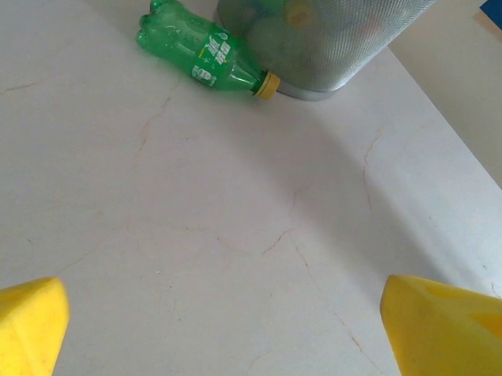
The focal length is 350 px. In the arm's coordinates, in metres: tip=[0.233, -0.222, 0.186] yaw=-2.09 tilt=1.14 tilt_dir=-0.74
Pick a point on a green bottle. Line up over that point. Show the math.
Green bottle: pixel (177, 36)
Going straight down, the gripper lands at: (110, 369)
Gap right in the picture ≈ 0.006 m
Gap up in the picture ≈ 0.296 m
Picture right, in the arm's axes = (cos(yaw), sin(yaw)) = (cos(-2.09), sin(-2.09)) = (-0.496, -0.868)
Picture up, in the arm's axes = (-sin(yaw), cos(yaw)) = (0.868, -0.496)
Move = gap right · picture right + gap up · picture up = 0.006 · (-0.496, -0.868) + 0.296 · (0.868, -0.496) = (0.254, -0.152) m
New position = tip + move = (0.233, -0.222) + (0.254, -0.152) = (0.487, -0.374) m
Distance to move = √(0.254² + (-0.152)²) = 0.296 m
Already lined up (within 0.02 m)? 0.296 ≥ 0.02, so no
